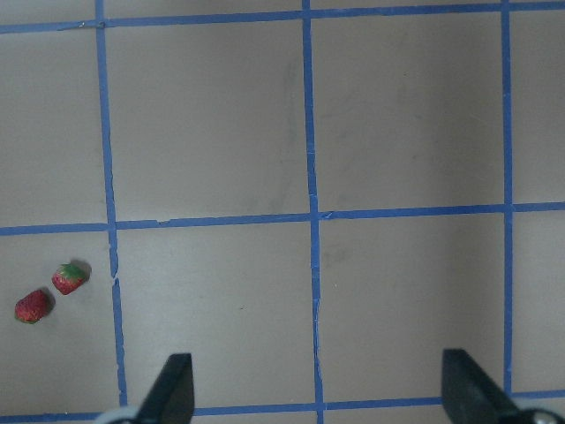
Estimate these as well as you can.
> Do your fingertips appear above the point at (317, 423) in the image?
Yes.
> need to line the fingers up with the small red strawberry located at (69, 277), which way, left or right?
The answer is left.
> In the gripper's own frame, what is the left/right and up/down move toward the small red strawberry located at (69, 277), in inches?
You'd move 10 in left and 2 in down.
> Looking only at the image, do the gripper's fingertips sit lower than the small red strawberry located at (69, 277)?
Yes.
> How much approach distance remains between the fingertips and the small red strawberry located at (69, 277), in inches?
12 in in the pointing direction.
